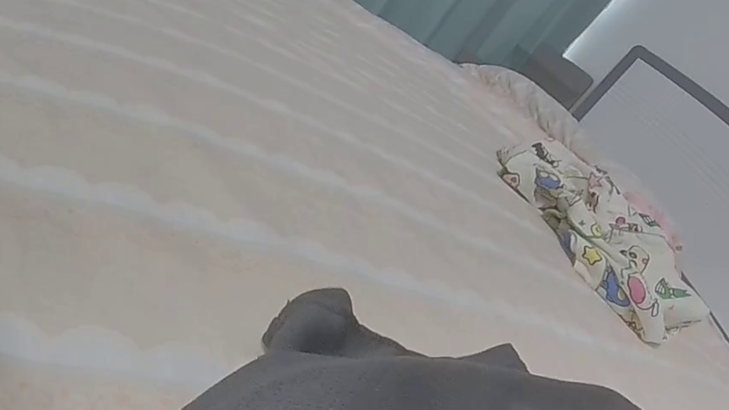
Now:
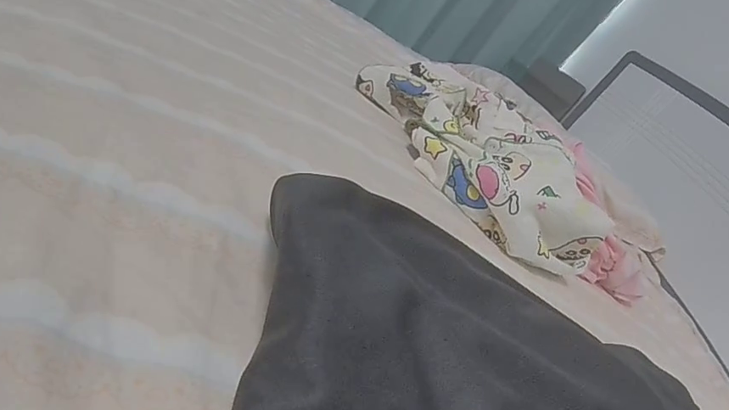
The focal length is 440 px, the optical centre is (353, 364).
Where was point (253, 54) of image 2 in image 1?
[457, 176]
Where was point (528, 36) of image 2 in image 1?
[533, 22]
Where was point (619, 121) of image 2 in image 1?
[631, 117]
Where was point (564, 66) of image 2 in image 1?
[568, 53]
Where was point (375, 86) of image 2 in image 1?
[522, 179]
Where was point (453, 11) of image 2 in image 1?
[464, 3]
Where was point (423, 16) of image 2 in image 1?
[436, 10]
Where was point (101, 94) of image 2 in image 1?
[488, 316]
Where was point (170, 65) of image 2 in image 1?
[463, 238]
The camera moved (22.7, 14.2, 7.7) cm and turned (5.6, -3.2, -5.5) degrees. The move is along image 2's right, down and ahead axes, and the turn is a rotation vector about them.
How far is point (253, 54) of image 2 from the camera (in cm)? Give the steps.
Same point in image 1: (457, 176)
Lens distortion: too large to triangulate
Estimated depth ~ 33.5 cm
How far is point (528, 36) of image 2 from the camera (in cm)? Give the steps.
Same point in image 1: (533, 22)
Lens distortion: too large to triangulate
Estimated depth ~ 136.8 cm
